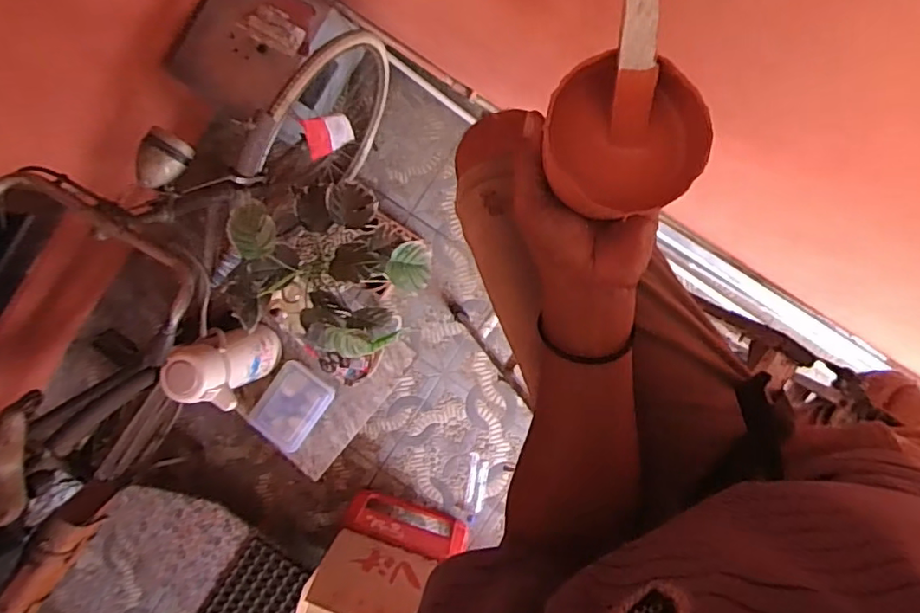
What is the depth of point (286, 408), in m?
1.689
